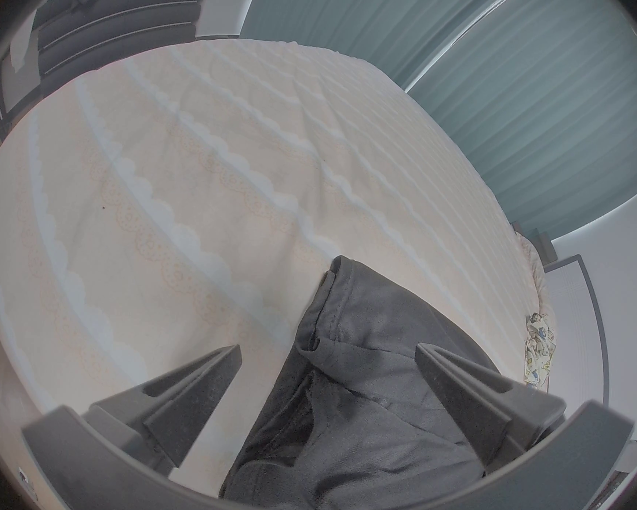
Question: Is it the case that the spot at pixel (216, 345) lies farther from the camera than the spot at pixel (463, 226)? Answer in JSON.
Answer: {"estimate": false}

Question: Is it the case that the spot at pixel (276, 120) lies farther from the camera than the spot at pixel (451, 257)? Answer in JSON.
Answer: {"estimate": false}

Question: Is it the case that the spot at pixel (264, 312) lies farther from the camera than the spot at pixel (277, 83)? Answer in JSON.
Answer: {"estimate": false}

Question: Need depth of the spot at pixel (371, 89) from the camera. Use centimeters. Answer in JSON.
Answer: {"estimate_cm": 46.4}

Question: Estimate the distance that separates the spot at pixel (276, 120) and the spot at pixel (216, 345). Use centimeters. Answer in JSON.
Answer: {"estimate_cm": 23.4}

